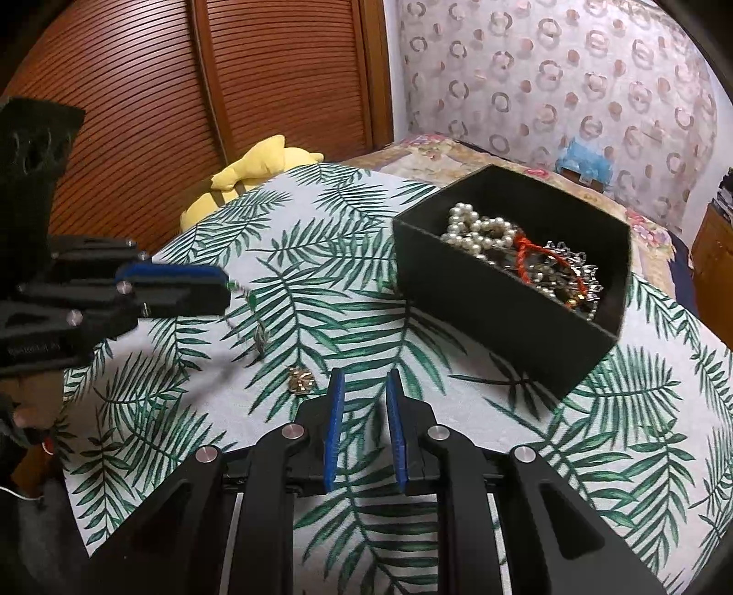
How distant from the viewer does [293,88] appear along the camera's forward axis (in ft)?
2.55

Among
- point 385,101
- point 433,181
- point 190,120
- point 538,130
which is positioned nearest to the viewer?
point 190,120

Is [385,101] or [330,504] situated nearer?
[330,504]

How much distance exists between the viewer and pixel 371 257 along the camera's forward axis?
0.712 feet

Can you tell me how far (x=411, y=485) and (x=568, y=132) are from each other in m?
2.07

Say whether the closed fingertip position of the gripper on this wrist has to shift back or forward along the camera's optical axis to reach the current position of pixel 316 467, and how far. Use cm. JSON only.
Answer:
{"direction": "back", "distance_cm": 6.0}

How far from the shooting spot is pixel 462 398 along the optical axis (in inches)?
5.31

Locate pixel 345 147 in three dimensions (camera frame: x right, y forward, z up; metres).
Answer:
(-0.088, 1.113, 0.724)

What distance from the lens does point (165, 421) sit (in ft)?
0.46

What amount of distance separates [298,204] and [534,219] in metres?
0.24

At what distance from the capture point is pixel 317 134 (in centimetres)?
97.6

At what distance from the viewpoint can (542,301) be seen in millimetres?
102

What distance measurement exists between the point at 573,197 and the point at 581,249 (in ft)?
0.14

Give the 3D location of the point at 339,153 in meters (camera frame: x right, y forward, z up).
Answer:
(-0.111, 1.108, 0.688)

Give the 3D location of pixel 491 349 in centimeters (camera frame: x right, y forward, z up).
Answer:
(7.2, 14.9, -2.3)

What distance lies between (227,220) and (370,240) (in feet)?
0.62

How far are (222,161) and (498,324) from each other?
98.7 cm

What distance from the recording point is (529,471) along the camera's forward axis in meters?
0.06

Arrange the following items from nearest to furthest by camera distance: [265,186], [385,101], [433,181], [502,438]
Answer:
1. [502,438]
2. [265,186]
3. [433,181]
4. [385,101]

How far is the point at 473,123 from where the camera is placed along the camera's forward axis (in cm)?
159.8

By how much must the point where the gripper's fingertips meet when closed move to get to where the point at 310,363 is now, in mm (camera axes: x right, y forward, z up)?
(-32, 31, 5)

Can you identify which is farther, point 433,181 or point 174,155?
point 433,181

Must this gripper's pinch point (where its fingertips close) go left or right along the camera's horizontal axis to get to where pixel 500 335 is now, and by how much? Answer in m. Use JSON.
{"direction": "right", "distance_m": 0.070}

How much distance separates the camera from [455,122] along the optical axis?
1675 mm

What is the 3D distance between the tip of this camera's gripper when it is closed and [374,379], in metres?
0.02

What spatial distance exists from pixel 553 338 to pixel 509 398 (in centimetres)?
4.2
